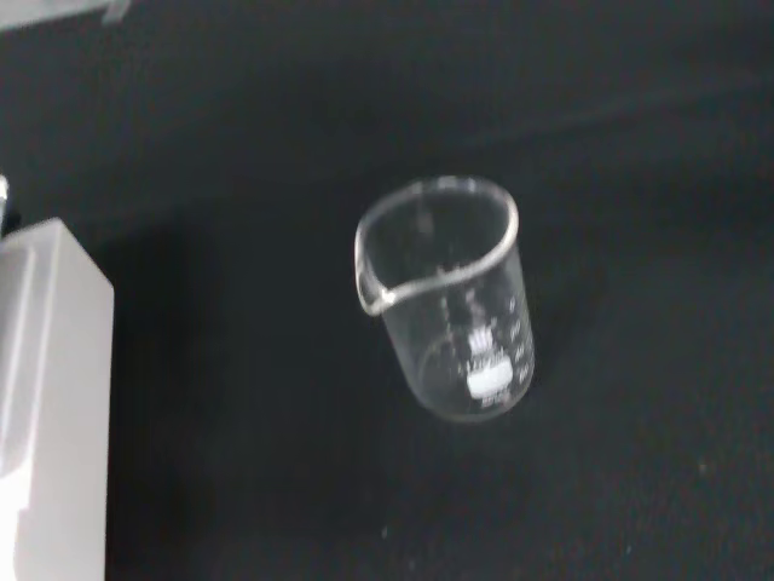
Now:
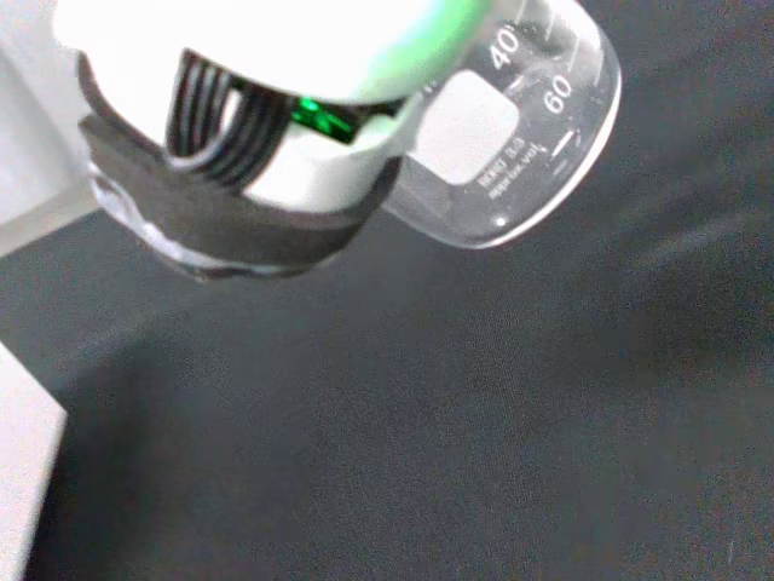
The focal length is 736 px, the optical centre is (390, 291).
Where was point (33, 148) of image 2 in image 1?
out of view
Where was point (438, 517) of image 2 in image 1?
[444, 481]
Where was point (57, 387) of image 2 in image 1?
[91, 248]
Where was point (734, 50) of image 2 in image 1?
[730, 100]
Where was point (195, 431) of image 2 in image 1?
[242, 344]
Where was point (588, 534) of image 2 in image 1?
[545, 521]
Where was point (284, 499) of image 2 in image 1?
[326, 432]
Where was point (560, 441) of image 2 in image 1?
[535, 447]
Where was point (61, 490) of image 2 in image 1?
[121, 365]
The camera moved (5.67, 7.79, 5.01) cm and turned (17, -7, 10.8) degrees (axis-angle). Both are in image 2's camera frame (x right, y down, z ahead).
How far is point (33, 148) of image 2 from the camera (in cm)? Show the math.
Match in image 1: out of view, so can't triangulate
Depth by eye ≈ 87.7 cm
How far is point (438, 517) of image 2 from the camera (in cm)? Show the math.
Match in image 1: (444, 481)
Lens distortion: small
Without the rotation = (444, 481) rotated by (-17, 7, -10.8) degrees = (613, 722)
Disparity in y = 722 − 517 = 205 px
Pixels from centre = 722 − 291 = 431 px
Depth = (focal length × move down − pixels from centre × move ahead) / disparity = (736 × 7.79 − 431 × 5.01) / 205 = (5733.44 − 2159.31) / 205 = 3574.13 / 205 = 17.4 cm
